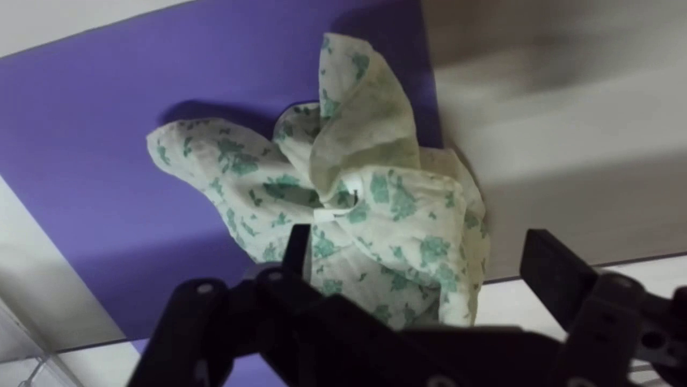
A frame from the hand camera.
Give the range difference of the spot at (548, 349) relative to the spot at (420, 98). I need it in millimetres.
-132 mm
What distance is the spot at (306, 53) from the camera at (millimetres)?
207 mm
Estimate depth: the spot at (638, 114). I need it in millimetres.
233 mm
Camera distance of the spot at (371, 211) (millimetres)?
188 mm
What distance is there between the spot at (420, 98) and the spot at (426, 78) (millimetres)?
11 mm
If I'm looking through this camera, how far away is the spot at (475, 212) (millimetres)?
243 mm
